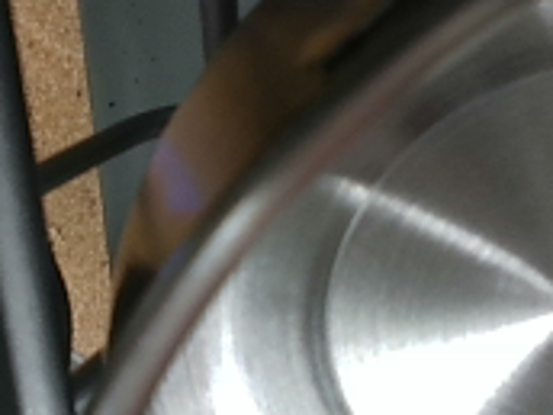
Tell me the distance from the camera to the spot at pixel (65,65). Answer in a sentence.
Looking through the camera, the spot at pixel (65,65) is about 258 millimeters away.
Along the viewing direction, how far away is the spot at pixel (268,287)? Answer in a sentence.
Judging by eye, the spot at pixel (268,287) is 116 millimeters from the camera.
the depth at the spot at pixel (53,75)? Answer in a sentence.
The picture puts the spot at pixel (53,75) at a depth of 260 millimeters.
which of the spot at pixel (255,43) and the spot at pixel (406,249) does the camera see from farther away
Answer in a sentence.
Of the spot at pixel (255,43) and the spot at pixel (406,249), the more distant from the viewpoint is the spot at pixel (406,249).
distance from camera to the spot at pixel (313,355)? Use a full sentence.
The distance between the camera and the spot at pixel (313,355) comes out to 121 millimeters.
